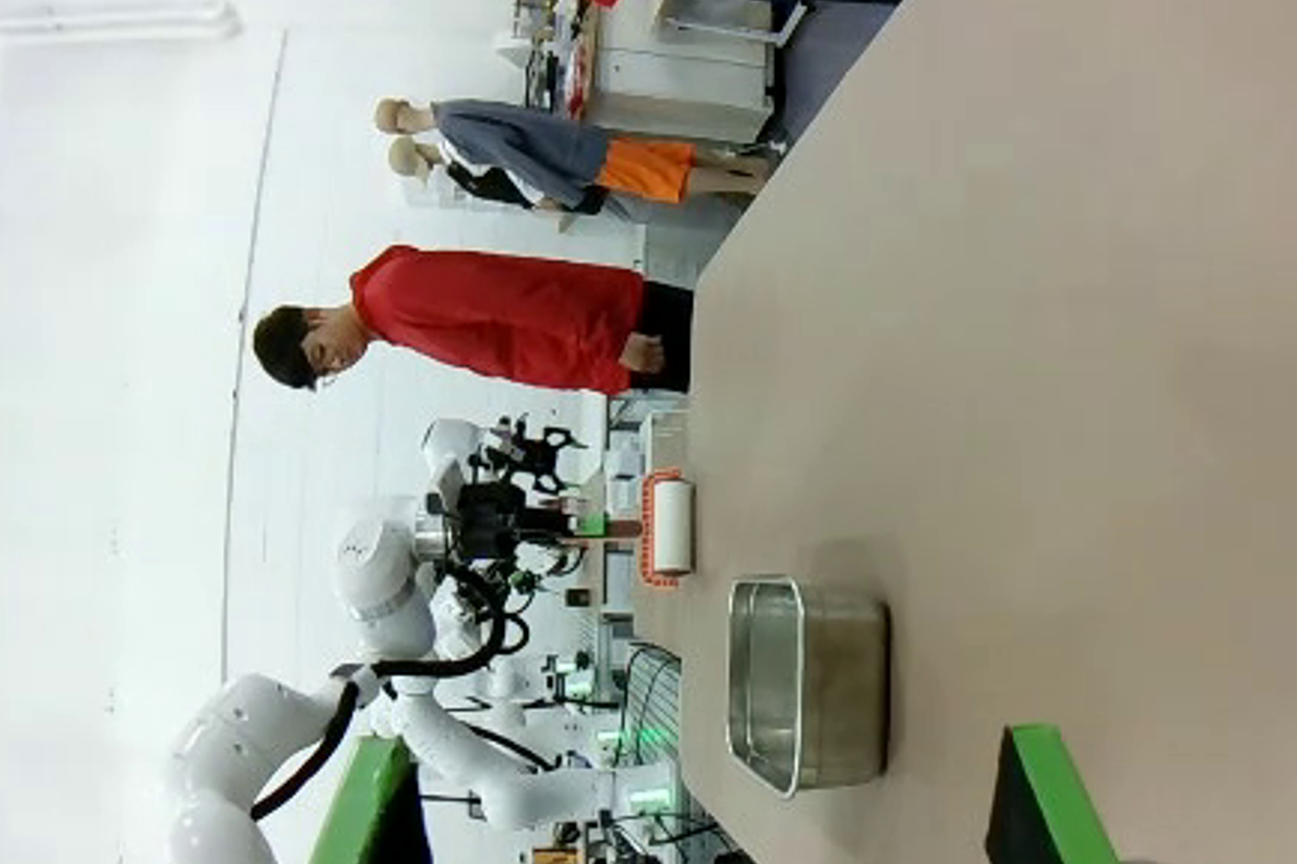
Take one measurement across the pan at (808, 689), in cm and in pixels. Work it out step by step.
True size ≈ 11.4 cm
Opposite edges: (808, 584), (808, 790)
Size in the image = 790 − 584 = 206 px
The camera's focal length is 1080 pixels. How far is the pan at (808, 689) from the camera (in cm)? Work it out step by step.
Depth = focal length × true size / size in the image = 1080 × 11.4 / 206 = 59.8 cm
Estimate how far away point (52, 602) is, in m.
3.97
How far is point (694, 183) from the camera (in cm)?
377.8
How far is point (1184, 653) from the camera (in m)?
0.34
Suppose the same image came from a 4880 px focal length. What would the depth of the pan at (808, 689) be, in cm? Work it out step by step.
Depth = focal length × true size / size in the image = 4880 × 11.4 / 206 = 270.1 cm
